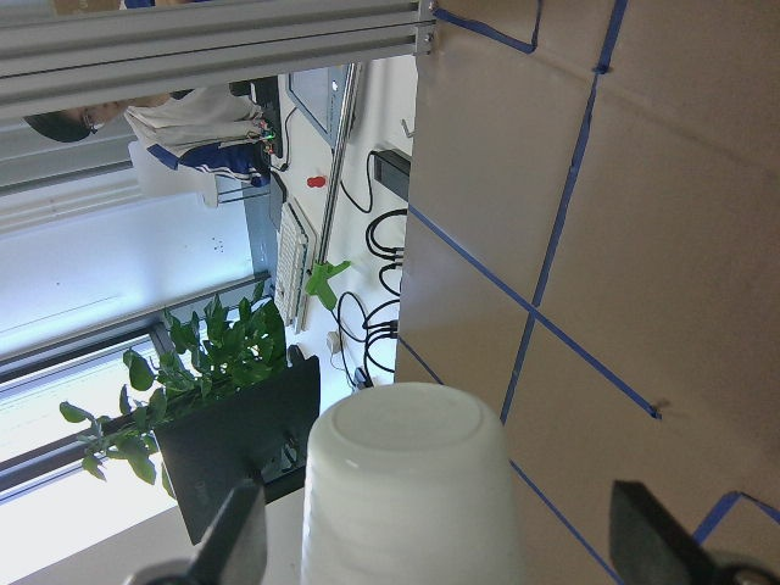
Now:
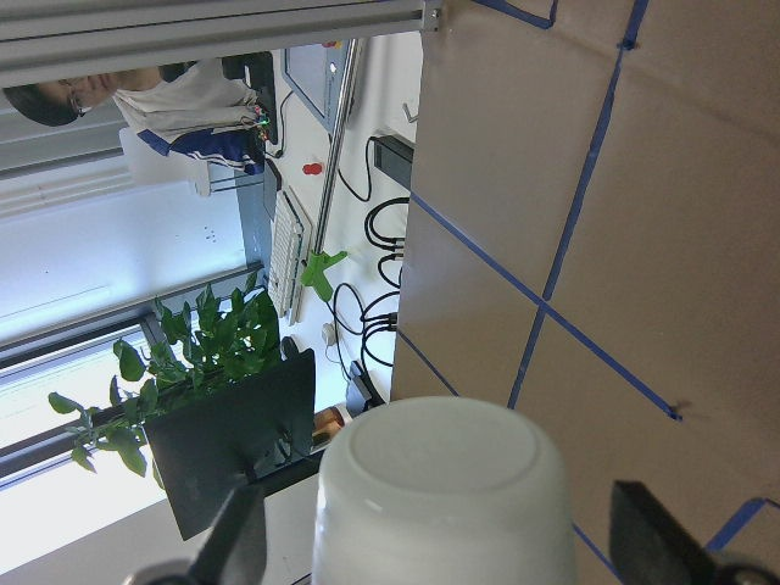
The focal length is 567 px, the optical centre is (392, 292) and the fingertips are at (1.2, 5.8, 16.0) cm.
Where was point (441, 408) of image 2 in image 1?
[410, 391]
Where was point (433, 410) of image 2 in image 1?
[403, 392]
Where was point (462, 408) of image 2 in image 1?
[427, 390]
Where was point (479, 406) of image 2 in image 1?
[441, 389]
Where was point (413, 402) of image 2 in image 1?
[389, 387]
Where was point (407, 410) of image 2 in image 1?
[382, 392]
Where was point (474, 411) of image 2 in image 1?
[436, 392]
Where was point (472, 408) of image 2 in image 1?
[435, 390]
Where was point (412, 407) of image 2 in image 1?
[387, 390]
